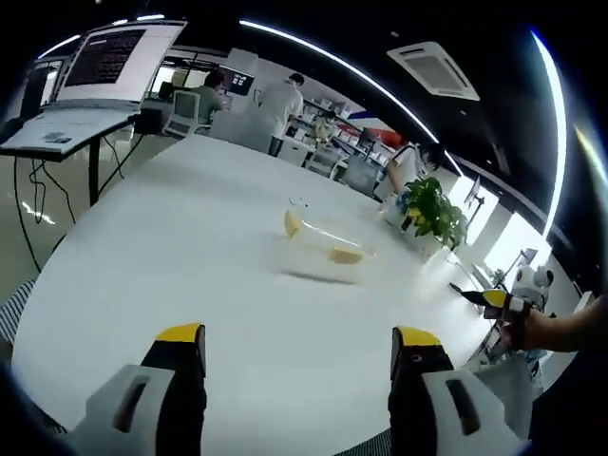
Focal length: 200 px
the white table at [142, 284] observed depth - 0.2 metres.
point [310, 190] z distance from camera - 0.8 metres.
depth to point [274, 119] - 2.3 metres.
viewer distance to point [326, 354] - 0.2 metres.
